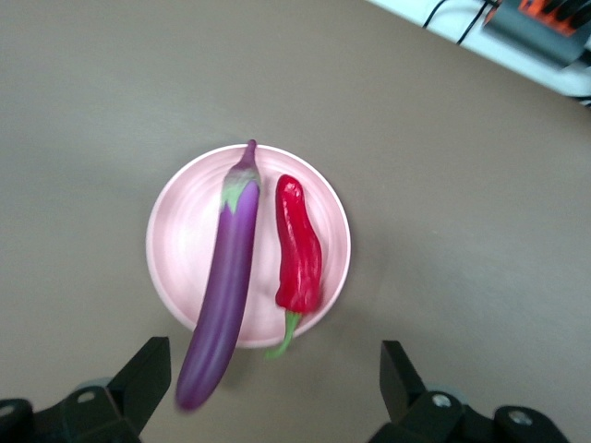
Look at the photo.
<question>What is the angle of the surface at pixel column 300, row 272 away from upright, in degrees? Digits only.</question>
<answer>82</answer>
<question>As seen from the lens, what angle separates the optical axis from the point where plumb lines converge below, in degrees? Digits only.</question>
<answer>3</answer>
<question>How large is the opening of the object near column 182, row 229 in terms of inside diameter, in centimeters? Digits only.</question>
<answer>18.9</answer>
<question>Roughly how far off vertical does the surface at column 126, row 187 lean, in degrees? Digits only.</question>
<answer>90</answer>
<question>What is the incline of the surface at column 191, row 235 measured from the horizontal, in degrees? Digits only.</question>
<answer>4</answer>
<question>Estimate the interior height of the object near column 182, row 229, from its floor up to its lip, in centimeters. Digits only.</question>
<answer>2.2</answer>
